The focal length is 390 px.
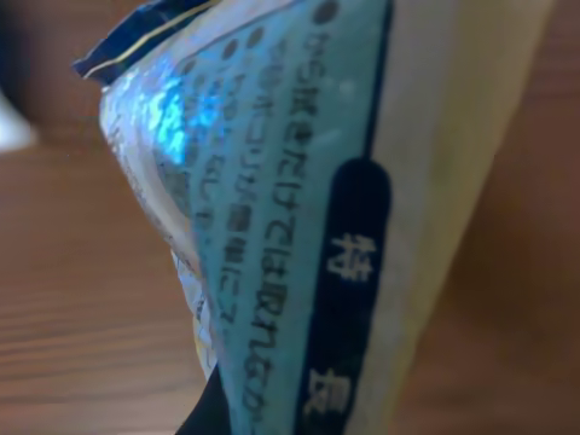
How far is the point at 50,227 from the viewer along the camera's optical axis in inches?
8.74

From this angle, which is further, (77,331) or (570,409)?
(570,409)

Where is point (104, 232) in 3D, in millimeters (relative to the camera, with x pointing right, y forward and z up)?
(-111, 227, -9)

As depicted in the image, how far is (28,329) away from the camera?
21.2 centimetres

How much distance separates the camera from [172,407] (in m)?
0.218

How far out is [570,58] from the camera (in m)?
0.299

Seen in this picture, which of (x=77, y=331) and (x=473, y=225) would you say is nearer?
(x=77, y=331)

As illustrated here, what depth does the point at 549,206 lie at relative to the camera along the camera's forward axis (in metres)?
0.277

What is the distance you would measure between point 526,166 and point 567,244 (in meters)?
0.058

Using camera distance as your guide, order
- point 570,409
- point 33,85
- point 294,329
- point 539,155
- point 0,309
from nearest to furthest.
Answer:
point 294,329, point 0,309, point 33,85, point 570,409, point 539,155

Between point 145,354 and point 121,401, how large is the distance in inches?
1.12

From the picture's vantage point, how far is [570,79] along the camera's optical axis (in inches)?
11.68

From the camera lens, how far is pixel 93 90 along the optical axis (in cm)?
23.8

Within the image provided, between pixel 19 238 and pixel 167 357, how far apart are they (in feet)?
0.367

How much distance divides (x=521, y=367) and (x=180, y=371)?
0.210 m

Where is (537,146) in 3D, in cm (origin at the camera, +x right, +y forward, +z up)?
(17.0, 28.3, 4.9)

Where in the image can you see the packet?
[286, 218]

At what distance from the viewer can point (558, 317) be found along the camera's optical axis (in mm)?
265
